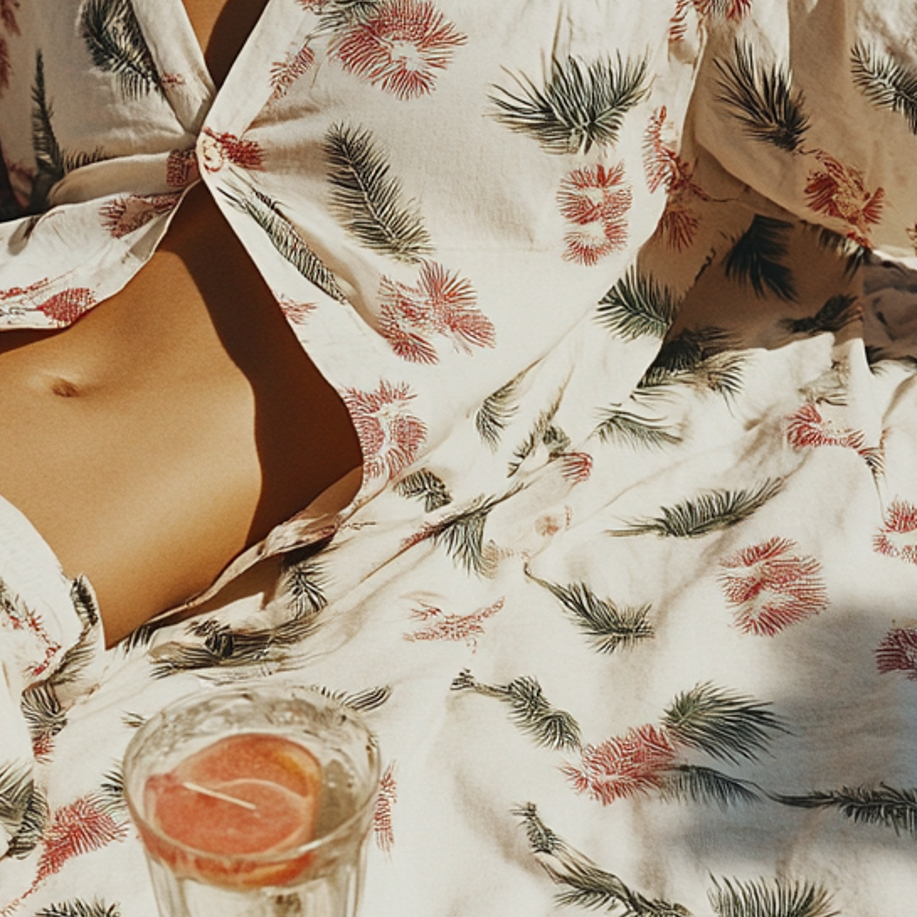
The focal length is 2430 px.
* **width of the grapefruit slice in drink seen at (236, 811):** 6.0cm
* **the clear drinking glass seen at (259, 887) observed depth:** 75.8cm
* **point-to-point distance the grapefruit slice in drink seen at (236, 811)–the clear drinking glass seen at (259, 887):** 2.7cm
